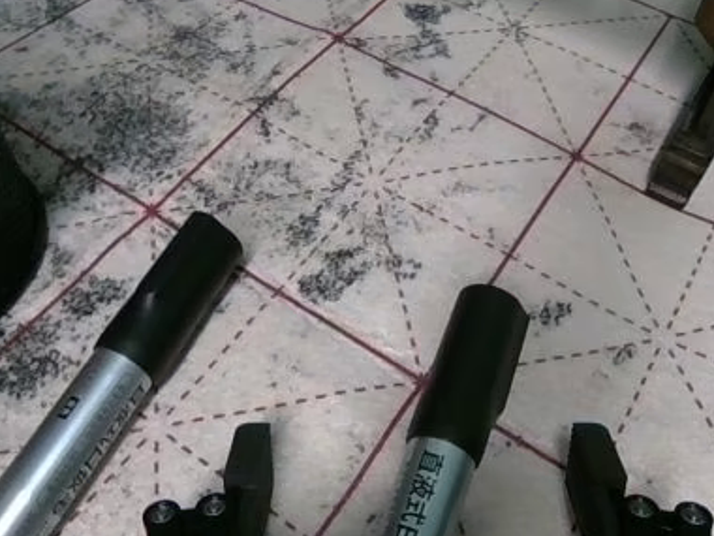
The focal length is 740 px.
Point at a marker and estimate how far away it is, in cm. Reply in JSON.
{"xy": [147, 339], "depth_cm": 18.6}
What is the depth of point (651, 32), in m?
0.296
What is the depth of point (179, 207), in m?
0.230
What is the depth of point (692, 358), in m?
0.203
